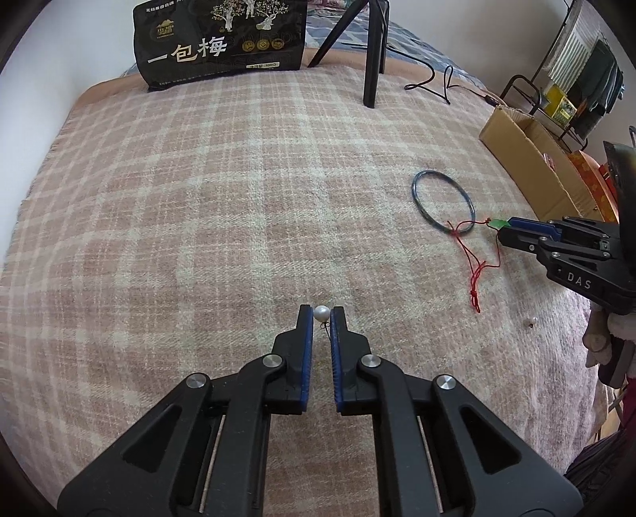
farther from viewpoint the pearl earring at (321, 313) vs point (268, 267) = point (268, 267)
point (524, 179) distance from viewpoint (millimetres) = 224
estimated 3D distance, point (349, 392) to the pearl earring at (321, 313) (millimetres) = 58
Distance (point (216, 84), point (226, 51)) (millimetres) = 49
